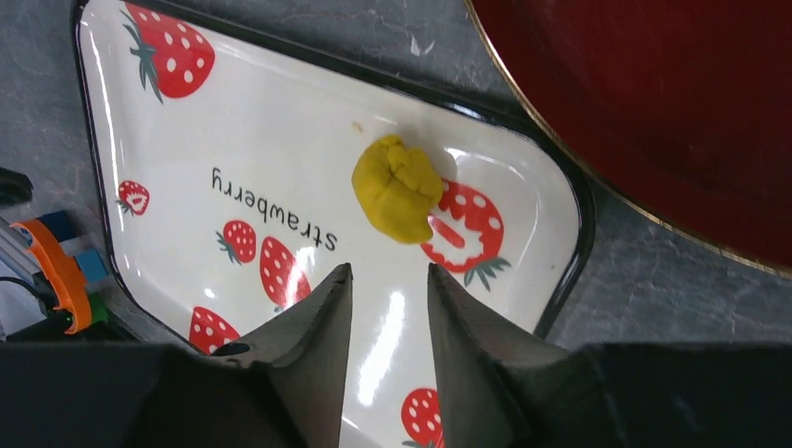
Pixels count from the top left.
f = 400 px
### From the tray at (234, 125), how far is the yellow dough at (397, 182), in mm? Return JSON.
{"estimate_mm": 130}

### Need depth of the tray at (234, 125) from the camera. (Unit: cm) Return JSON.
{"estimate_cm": 24.8}

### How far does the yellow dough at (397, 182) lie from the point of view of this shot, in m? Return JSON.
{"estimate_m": 0.177}

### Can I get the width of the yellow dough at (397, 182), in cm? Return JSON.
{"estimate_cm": 4.0}

